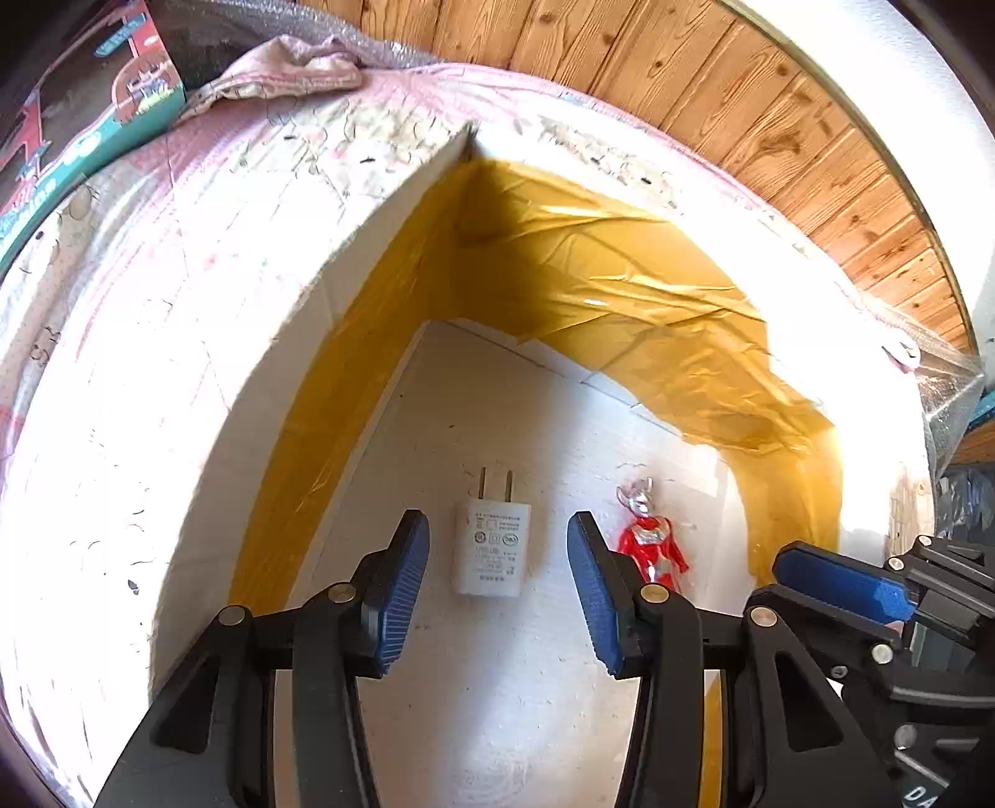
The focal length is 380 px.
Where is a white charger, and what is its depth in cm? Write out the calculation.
Location: (492, 531)
Edge pixels: (457, 529), (528, 535)
Apparent span = sqrt((528 - 457)**2 + (535 - 529)**2) = 71 px
Physical span ~ 3.1 cm
Depth = focal length * physical span / apparent span = 380 * 3.1 / 71 = 16.6 cm
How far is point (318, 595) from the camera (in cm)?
7.7
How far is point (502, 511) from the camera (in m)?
0.161
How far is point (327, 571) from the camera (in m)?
0.153
